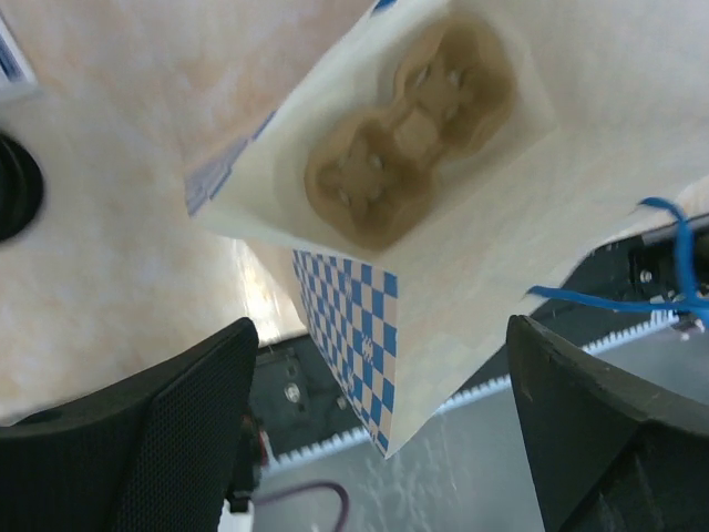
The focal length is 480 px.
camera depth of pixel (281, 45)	40.9cm
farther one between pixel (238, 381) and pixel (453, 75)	pixel (453, 75)
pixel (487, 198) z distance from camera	39.4cm
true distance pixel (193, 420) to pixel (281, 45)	37.8cm
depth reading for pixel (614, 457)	8.0cm
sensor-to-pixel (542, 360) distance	11.6cm
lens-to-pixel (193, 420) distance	10.3cm
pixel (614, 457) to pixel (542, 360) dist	3.8cm
